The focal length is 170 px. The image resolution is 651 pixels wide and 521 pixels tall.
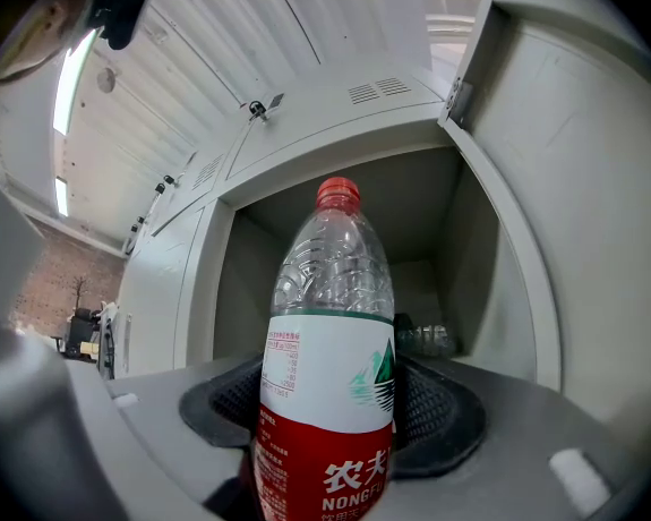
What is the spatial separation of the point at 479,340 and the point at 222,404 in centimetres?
28.6

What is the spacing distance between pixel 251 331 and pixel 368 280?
213 millimetres

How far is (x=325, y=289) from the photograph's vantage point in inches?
2.52

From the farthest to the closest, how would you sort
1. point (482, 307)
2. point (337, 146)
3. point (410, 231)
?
point (410, 231)
point (482, 307)
point (337, 146)

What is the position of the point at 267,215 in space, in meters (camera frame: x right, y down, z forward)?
(-0.093, -0.072, 0.263)

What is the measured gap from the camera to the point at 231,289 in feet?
0.692

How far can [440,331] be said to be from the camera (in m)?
0.249

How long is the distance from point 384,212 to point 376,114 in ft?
0.484

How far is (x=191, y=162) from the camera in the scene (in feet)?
1.096

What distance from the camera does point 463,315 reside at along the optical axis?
0.227 m

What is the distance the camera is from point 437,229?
11.36 inches

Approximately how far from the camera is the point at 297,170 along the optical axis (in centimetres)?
15.4

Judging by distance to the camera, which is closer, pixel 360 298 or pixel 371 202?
pixel 360 298

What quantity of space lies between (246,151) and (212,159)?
0.401 ft

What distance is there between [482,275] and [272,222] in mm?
314

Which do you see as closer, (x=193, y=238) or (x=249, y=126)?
(x=193, y=238)

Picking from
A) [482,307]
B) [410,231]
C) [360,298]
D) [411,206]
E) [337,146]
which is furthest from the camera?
[410,231]

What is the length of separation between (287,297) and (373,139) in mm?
140

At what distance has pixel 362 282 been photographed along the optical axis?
0.068 metres

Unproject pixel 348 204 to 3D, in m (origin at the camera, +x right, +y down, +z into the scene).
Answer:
(0.014, -0.035, 0.102)

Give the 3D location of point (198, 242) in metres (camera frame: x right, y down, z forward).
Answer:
(-0.137, -0.019, 0.161)

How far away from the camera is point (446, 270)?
0.300 meters
